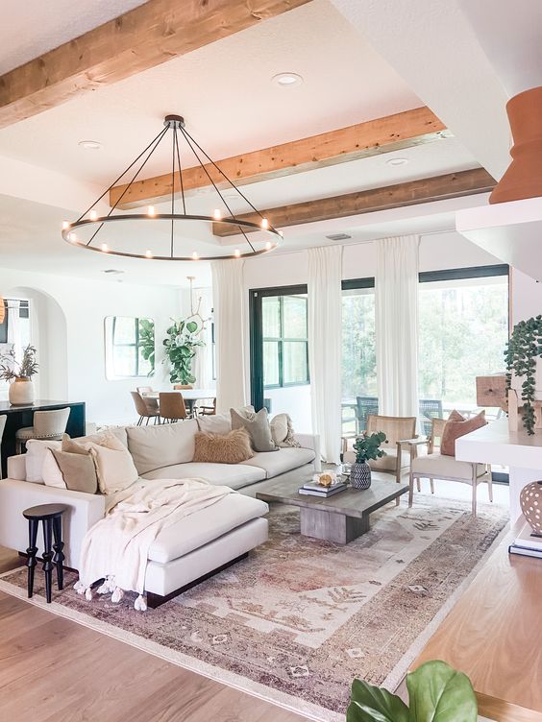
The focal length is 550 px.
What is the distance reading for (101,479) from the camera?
3.92 meters

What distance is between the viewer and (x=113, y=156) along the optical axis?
4535mm

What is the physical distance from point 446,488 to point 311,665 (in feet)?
12.2

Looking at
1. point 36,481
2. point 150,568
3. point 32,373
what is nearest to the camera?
point 150,568

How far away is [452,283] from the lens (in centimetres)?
637

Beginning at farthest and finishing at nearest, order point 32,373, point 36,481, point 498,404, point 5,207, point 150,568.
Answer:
point 32,373 > point 5,207 > point 36,481 > point 150,568 > point 498,404

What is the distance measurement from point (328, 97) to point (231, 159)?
1.27 m

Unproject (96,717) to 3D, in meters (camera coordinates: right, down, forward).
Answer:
(-0.72, 1.47, 2.26)

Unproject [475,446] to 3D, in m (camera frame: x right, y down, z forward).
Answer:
(0.51, 0.22, 1.37)

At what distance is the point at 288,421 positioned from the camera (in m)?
6.12

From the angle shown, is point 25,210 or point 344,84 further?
point 25,210

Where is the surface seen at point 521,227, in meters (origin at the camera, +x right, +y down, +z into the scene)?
(0.47, -0.25, 1.03)

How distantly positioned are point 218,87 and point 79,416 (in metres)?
4.96

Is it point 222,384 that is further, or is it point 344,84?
point 222,384

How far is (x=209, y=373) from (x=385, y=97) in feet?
28.4

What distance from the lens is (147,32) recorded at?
98.6 inches

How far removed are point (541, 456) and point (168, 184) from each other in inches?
172

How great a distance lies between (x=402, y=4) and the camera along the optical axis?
151 cm

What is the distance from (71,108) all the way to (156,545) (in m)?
2.85

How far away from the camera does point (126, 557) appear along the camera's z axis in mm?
3215

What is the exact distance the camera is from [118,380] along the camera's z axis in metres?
10.7

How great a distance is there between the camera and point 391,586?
3455mm

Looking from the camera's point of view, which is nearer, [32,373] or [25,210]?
[25,210]
